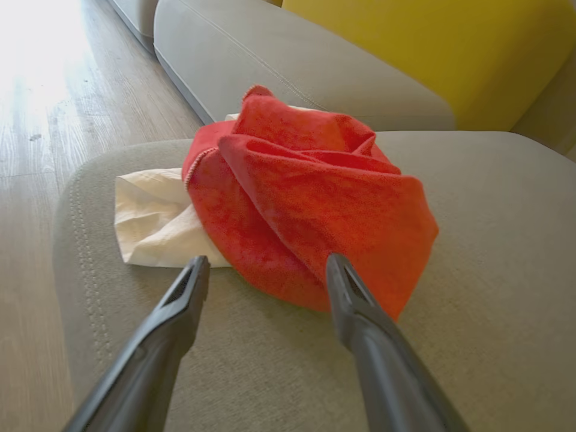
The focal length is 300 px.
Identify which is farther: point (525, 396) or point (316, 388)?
point (525, 396)

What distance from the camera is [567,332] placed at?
248 millimetres

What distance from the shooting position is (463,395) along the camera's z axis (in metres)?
0.181

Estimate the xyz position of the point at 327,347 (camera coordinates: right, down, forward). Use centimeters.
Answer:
(2.4, 8.1, 18.5)

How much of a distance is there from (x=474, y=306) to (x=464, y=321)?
0.078ft

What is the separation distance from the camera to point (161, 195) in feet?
0.739

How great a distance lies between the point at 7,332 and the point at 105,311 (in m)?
0.437

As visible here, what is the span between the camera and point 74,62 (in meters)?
1.215

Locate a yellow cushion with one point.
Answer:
[422, 48]

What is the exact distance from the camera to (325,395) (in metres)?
0.165

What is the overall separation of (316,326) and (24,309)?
1.831 feet

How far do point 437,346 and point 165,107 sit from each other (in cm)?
120.6

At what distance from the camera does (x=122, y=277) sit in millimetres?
203

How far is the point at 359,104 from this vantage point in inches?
24.36

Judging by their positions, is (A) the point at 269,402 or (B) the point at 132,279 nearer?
(A) the point at 269,402

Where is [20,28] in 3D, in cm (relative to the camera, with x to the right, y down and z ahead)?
(-137.4, -96.8, 136.1)

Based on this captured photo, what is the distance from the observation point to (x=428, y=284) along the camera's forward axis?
0.796ft
